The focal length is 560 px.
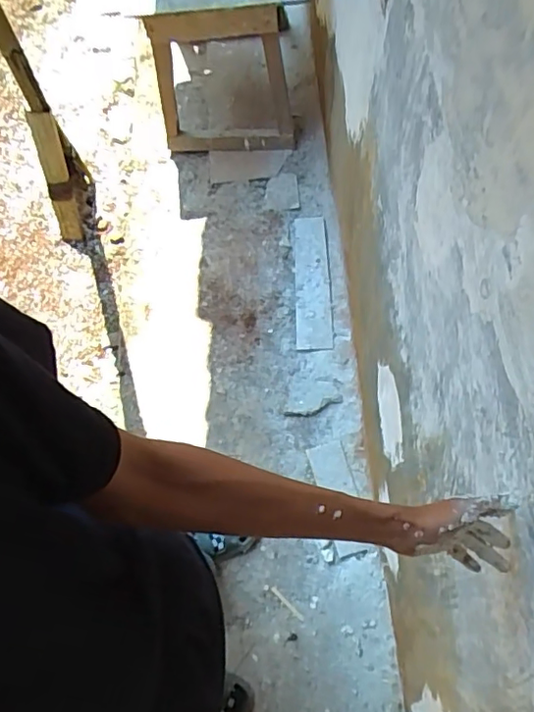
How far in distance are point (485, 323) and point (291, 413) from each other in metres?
0.992

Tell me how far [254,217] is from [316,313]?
451mm

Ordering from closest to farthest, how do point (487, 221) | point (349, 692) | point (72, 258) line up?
point (487, 221)
point (349, 692)
point (72, 258)

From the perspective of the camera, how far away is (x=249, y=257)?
1.885 metres

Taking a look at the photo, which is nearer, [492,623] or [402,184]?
[492,623]

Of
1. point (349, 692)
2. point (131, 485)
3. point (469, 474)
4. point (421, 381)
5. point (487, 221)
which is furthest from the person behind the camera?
point (349, 692)

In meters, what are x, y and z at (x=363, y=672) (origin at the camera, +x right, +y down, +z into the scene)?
(0.228, 0.747, 1.319)

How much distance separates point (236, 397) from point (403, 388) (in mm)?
715

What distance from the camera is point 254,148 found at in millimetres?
2115

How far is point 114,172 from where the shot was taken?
2.283m

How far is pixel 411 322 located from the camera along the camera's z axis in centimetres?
100.7

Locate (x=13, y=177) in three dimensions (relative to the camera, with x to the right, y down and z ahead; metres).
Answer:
(-1.045, -0.738, 2.303)

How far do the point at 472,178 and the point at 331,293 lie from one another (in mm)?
1089

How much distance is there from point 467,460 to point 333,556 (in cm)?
77.0

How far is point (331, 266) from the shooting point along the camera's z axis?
184.1cm

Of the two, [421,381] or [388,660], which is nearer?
[421,381]

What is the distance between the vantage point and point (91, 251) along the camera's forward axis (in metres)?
2.087

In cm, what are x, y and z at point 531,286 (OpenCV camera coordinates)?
(26.7, -7.0, 56.4)

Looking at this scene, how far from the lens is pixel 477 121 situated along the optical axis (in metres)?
0.686

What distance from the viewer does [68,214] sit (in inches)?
83.49

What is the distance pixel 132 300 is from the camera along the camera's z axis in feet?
6.117

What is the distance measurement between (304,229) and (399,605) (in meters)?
1.198

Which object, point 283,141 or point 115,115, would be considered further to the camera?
point 115,115
